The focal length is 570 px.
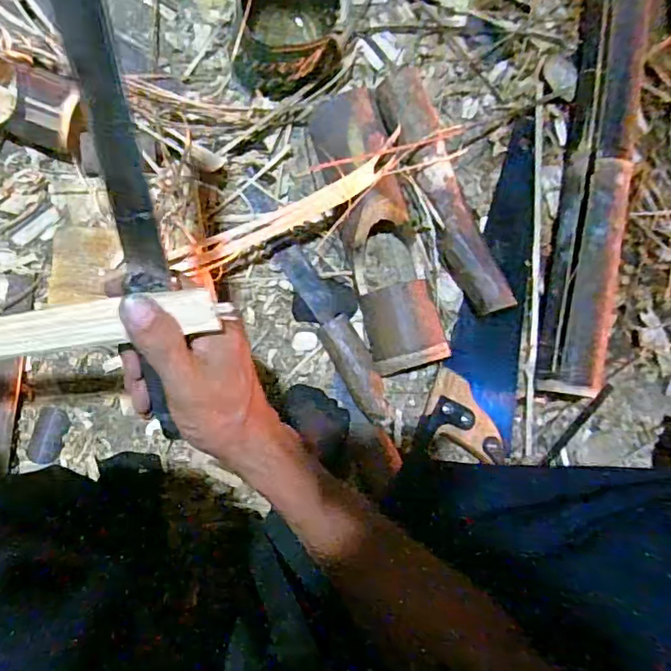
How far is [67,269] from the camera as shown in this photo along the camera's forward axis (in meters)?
0.571

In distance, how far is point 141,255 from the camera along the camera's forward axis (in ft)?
1.020

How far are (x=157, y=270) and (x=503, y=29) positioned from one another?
1.950 feet

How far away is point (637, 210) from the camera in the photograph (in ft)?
2.449

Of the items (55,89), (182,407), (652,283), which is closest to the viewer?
(182,407)

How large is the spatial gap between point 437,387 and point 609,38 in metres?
0.426

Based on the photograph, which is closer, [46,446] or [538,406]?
[46,446]

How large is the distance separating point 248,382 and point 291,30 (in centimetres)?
46.8

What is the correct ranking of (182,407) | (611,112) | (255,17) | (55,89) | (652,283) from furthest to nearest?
1. (652,283)
2. (611,112)
3. (255,17)
4. (55,89)
5. (182,407)

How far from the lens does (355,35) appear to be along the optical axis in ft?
2.242

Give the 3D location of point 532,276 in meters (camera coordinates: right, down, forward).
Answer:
(0.221, -0.067, 0.730)

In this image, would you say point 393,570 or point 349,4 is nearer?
point 393,570

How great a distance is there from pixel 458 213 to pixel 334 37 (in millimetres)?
252

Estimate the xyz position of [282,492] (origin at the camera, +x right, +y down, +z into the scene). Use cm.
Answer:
(-3.6, 9.8, 34.7)

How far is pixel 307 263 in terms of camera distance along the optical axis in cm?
65.8

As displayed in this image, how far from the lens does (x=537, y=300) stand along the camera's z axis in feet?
2.379

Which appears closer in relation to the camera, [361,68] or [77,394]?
[77,394]

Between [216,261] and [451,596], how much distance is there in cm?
39.1

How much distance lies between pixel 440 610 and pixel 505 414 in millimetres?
259

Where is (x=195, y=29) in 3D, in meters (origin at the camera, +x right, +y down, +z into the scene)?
(-0.162, -0.340, 0.634)

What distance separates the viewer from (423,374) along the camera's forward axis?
0.705m

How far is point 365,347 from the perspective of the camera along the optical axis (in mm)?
658

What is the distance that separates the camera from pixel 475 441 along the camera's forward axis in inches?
26.81
